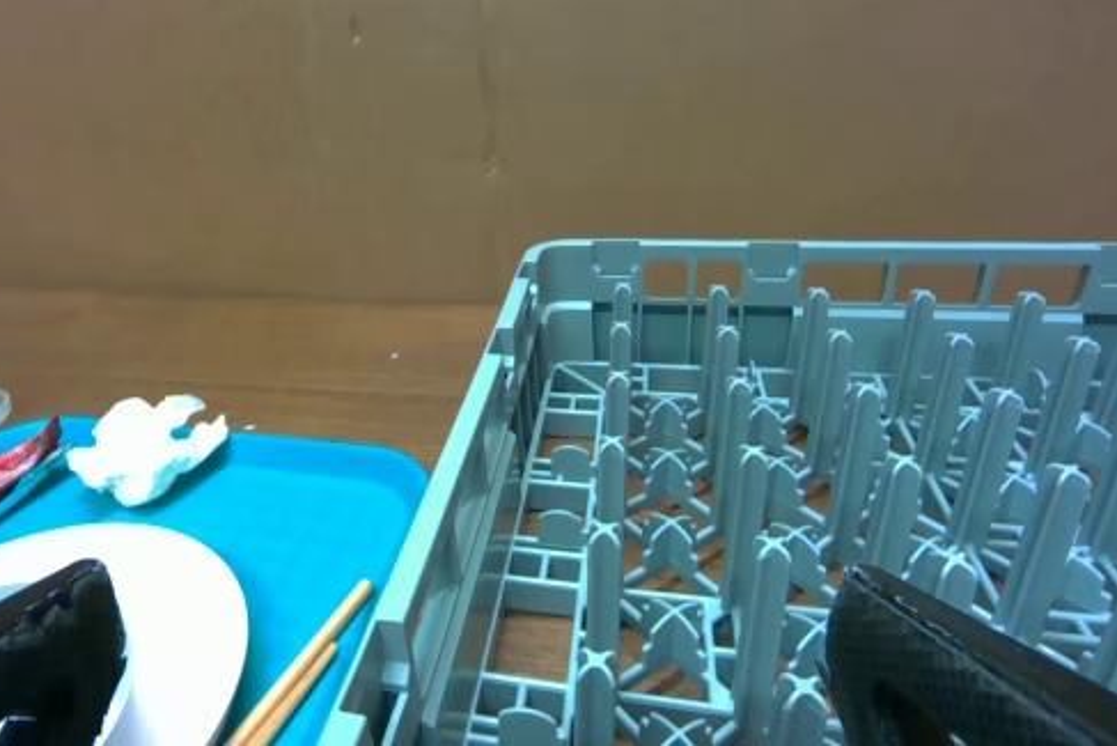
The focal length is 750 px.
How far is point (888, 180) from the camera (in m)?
0.530
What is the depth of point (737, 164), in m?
0.551
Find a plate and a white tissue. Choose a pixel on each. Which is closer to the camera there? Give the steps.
Plate: at (180, 593), depth: about 32.8 cm
White tissue: at (138, 460), depth: about 40.7 cm
Compare the depths: 32.8 < 40.7
Closer to the camera: plate
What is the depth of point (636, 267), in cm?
46.9
